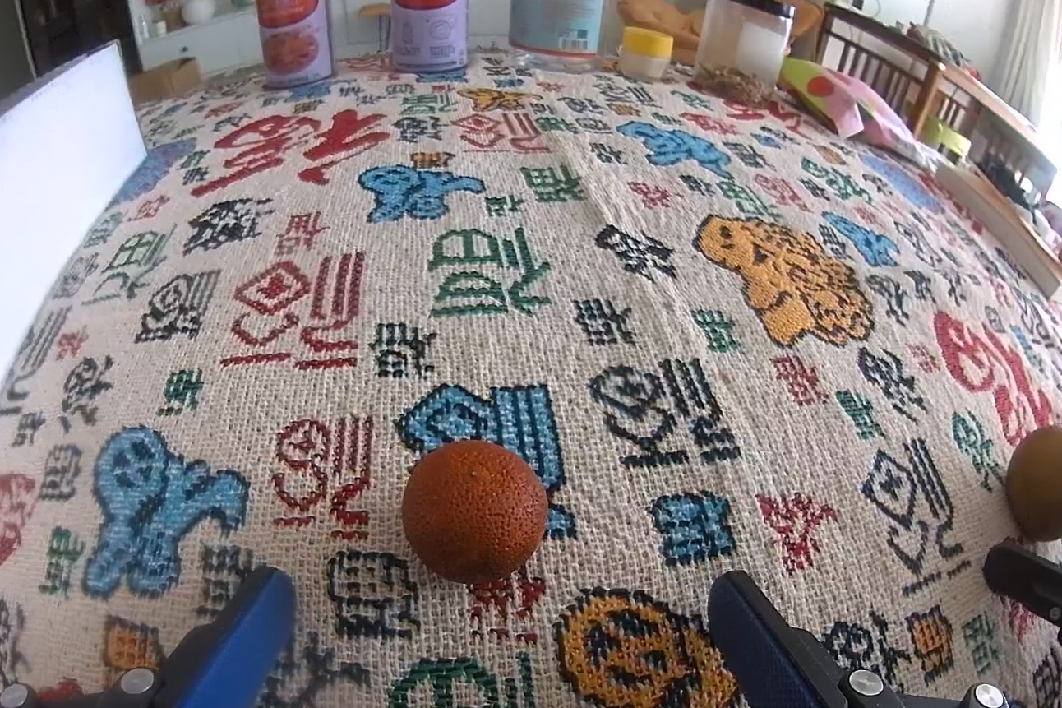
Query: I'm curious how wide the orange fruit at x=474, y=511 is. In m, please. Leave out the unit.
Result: 0.031
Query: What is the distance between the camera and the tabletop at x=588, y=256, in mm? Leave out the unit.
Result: 190
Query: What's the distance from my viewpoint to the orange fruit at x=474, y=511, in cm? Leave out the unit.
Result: 10.0
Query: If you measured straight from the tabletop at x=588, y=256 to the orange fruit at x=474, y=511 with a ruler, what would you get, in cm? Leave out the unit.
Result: 13.0
